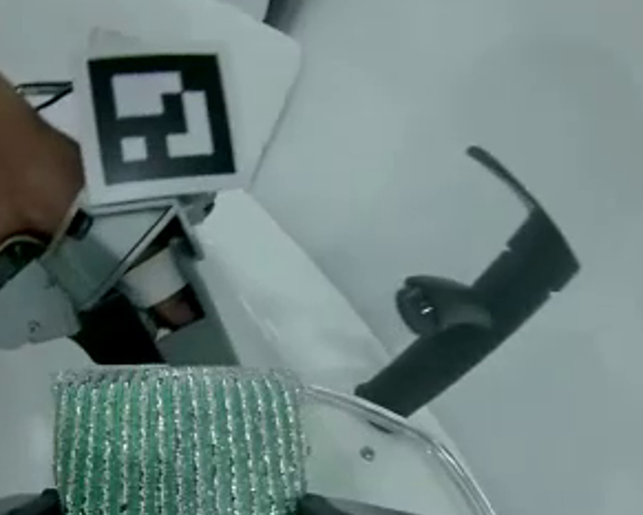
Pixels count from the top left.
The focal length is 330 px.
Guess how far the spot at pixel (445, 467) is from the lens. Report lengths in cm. It's 24cm away.
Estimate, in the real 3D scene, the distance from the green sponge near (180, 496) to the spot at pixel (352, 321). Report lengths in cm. Roughly 29cm in a straight line.
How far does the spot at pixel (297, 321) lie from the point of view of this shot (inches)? The spot at pixel (297, 321) sits about 12in away.
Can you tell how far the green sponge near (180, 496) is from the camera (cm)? Its depth is about 7cm.
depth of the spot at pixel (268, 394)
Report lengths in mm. It's 97mm away.
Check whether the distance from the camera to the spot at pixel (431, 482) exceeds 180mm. Yes
